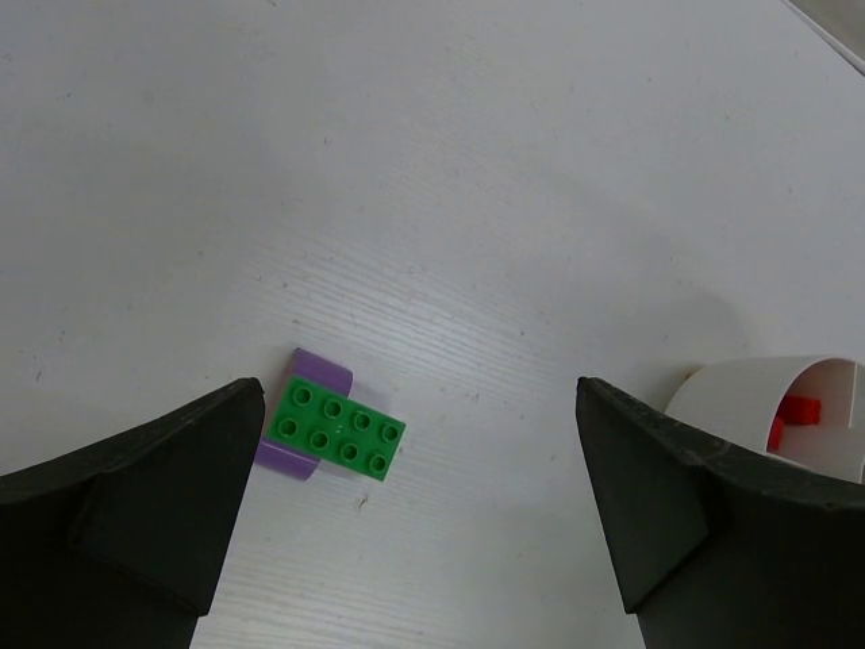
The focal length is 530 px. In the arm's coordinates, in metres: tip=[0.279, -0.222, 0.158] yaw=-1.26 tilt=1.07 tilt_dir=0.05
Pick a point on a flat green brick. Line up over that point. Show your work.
Flat green brick: pixel (335, 430)
Going straight down, the gripper lands at: (323, 392)
Gap right in the image ≈ 0.007 m
Gap up in the image ≈ -0.019 m
Image right, in the arm's axes = (cos(yaw), sin(yaw)) = (cos(-1.26), sin(-1.26)) = (0.306, -0.952)
Image up, in the arm's axes = (-sin(yaw), cos(yaw)) = (0.952, 0.306)
Move = gap right * image right + gap up * image up = 0.007 * (0.306, -0.952) + (-0.019) * (0.952, 0.306) = (-0.016, -0.012) m
New position = tip + move = (0.279, -0.222) + (-0.016, -0.012) = (0.263, -0.234) m
Length of the move = sqrt((-0.016)^2 + (-0.012)^2) = 0.02000 m
Lined up already (within 0.02 m)? 0.02000 >= 0.02, so no
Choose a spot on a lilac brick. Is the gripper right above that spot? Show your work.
Lilac brick: pixel (319, 368)
Going straight down, the gripper lands at: (323, 392)
Gap right in the image ≈ 0.002 m
Gap up in the image ≈ 0.012 m
Image right, in the arm's axes = (cos(yaw), sin(yaw)) = (cos(-1.26), sin(-1.26)) = (0.306, -0.952)
Image up, in the arm's axes = (-sin(yaw), cos(yaw)) = (0.952, 0.306)
Move = gap right * image right + gap up * image up = 0.002 * (0.306, -0.952) + 0.012 * (0.952, 0.306) = (0.012, 0.002) m
New position = tip + move = (0.279, -0.222) + (0.012, 0.002) = (0.291, -0.220) m
Length of the move = sqrt(0.012^2 + 0.002^2) = 0.012 m
Lined up (within 0.02 m)? 0.012 < 0.02, so yes
